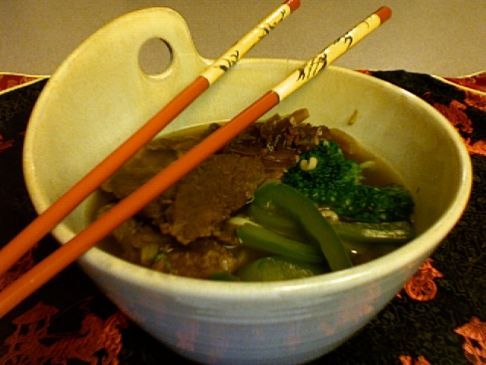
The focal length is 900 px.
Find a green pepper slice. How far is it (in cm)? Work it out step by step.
Location: (278, 269)
Endpoints: (238, 271), (323, 269)
Size in pixels = √((323 - 238)² + (271 - 269)²) = 85 px
Physical size ≈ 2.7 cm
Depth = focal length × physical size / size in pixels = 900 × 2.7 / 85 = 28.6 cm
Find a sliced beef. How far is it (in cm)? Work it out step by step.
Location: (212, 195)
Endpoints: (169, 233), (257, 157)
Size in pixels = √((257 - 169)² + (233 - 157)²) = 116 px
Physical size ≈ 4.1 cm
Depth = focal length × physical size / size in pixels = 900 × 4.1 / 116 = 31.8 cm
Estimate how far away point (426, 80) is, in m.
0.443
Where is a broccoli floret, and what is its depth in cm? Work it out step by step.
Location: (346, 187)
Endpoints: (297, 164), (409, 216)
Size in pixels = √((409 - 297)² + (216 - 164)²) = 123 px
Physical size ≈ 4.4 cm
Depth = focal length × physical size / size in pixels = 900 × 4.4 / 123 = 32.2 cm
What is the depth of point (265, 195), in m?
0.313
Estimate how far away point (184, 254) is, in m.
0.296
